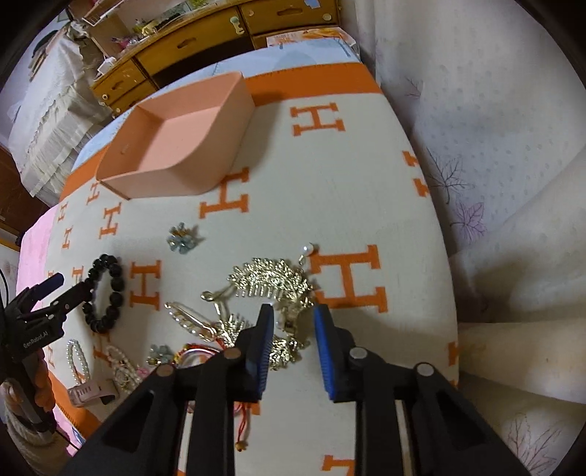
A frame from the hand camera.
distance between pixel (318, 89) and pixel (158, 331) (meters) ... 0.282
distance between pixel (314, 67) and pixel (335, 131) (meters) ... 0.132
distance between pixel (378, 364) and pixel (169, 251) (meters) ... 0.177
viewer distance to pixel (335, 131) (meters) ... 0.172
